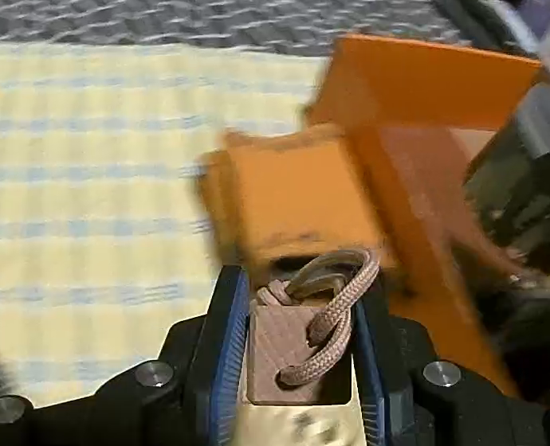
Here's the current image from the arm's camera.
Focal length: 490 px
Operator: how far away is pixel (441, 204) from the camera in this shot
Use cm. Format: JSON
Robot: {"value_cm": 38.3}
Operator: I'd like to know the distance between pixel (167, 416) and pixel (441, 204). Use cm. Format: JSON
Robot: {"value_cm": 34.5}
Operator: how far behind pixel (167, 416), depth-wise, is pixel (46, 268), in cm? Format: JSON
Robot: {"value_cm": 19.3}
